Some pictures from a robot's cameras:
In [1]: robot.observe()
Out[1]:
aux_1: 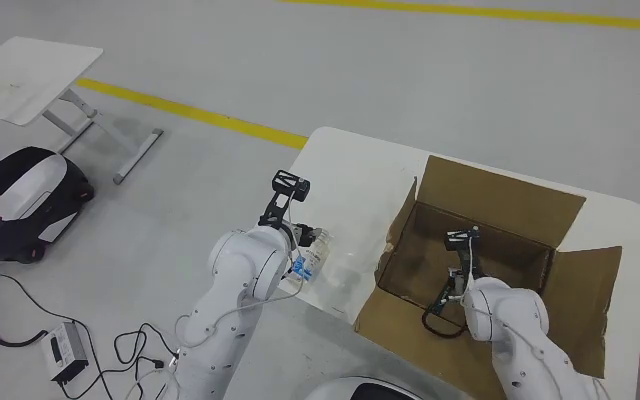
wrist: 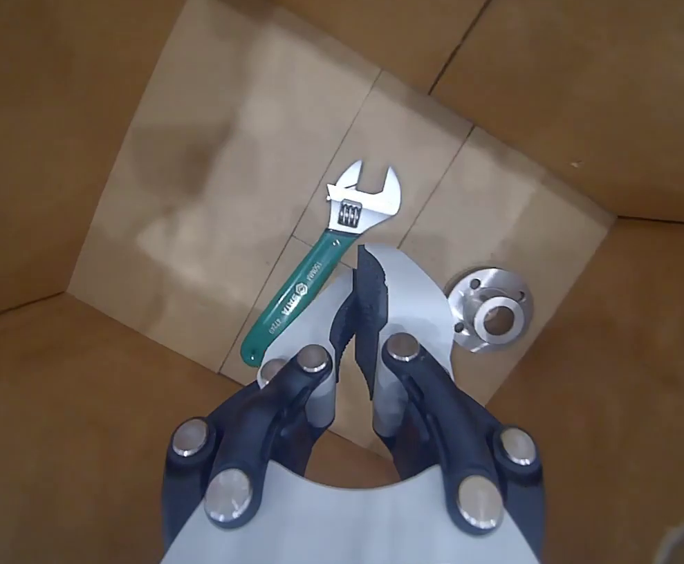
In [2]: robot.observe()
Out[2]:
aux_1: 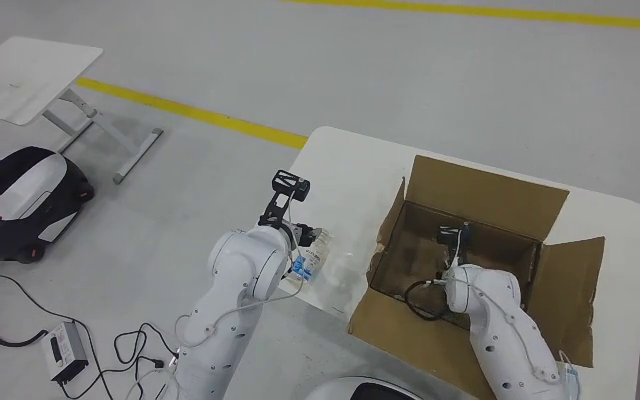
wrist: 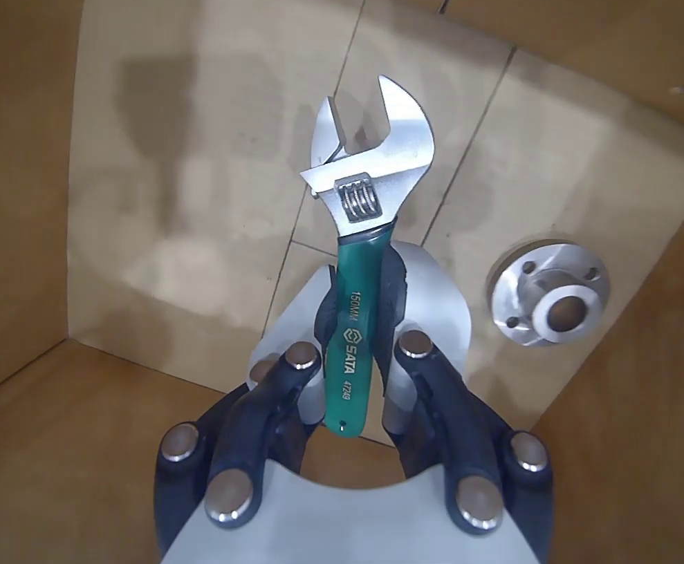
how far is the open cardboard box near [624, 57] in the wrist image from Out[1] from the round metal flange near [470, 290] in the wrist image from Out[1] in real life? 13.7cm
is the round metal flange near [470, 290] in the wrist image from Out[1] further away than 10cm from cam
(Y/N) Y
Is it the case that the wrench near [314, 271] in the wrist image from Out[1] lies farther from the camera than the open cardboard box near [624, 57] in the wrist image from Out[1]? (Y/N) Y
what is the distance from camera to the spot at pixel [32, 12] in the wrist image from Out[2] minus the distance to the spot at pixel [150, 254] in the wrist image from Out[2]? -5.7cm
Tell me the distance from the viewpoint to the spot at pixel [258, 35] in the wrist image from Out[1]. 17.7cm
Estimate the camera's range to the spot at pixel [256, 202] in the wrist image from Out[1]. 20.0cm
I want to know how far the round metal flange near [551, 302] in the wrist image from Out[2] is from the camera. 14.6cm
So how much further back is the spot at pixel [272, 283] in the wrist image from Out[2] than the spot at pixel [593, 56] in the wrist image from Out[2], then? 7.6cm
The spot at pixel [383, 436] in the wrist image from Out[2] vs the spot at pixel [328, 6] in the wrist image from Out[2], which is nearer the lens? the spot at pixel [328, 6] in the wrist image from Out[2]
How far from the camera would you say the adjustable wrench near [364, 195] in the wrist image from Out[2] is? 11.2cm
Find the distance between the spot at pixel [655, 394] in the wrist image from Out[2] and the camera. 12.4cm
